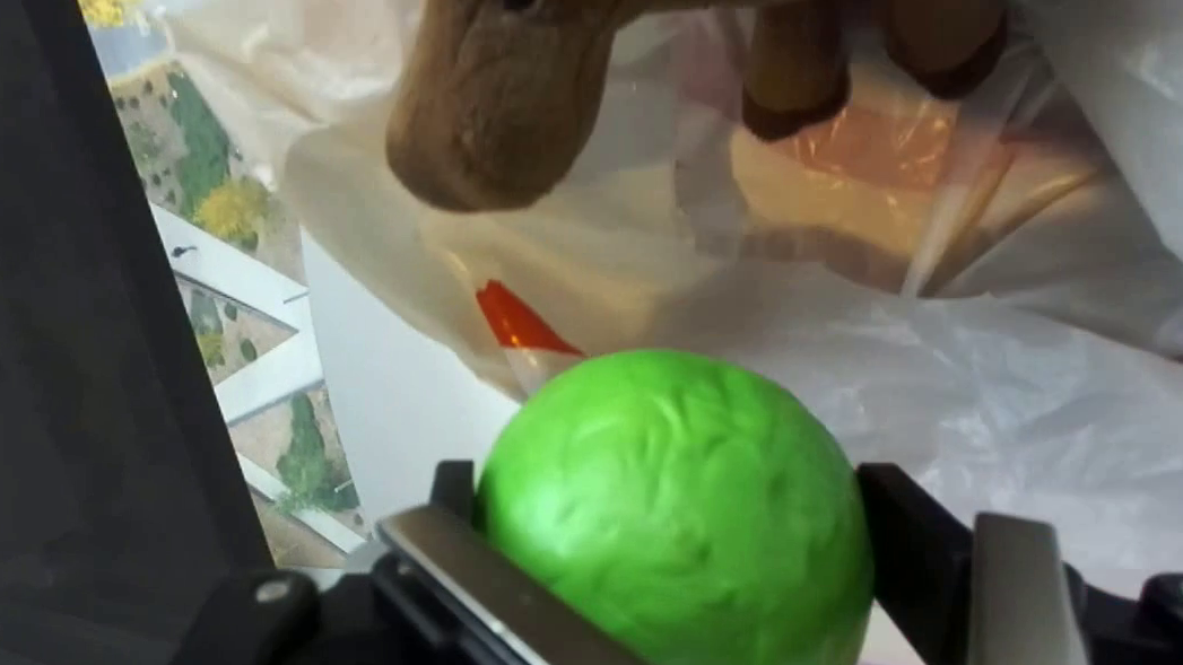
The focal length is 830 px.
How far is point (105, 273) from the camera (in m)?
0.959
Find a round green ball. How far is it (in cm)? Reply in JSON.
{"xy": [680, 514], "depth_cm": 12.3}
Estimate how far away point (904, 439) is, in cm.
25.5
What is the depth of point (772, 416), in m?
0.137
